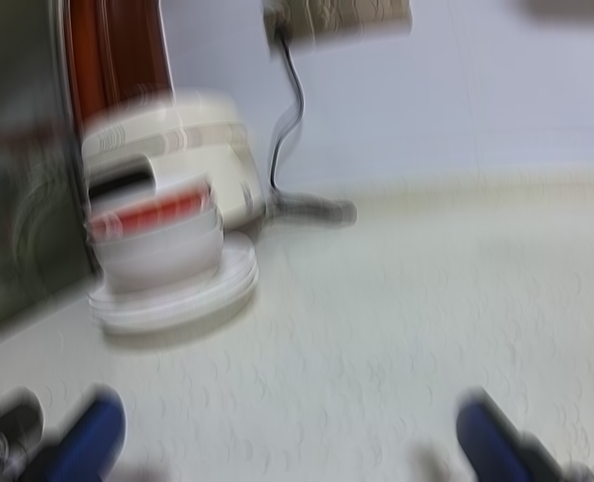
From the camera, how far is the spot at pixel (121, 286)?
It's 293 millimeters away.

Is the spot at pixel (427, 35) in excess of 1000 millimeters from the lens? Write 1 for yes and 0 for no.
0

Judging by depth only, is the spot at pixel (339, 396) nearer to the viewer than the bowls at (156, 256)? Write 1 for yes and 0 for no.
1

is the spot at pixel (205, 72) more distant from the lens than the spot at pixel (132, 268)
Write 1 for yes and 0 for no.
1

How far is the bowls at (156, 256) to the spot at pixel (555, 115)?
They're about 597 millimeters apart.

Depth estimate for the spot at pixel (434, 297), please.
The camera is 273 millimeters from the spot at pixel (434, 297).

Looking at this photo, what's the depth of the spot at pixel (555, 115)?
The camera is 511 millimeters from the spot at pixel (555, 115).

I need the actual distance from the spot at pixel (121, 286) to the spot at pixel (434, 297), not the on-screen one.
Close to 239 millimeters.

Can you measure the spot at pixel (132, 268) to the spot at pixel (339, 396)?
Approximately 184 millimeters.

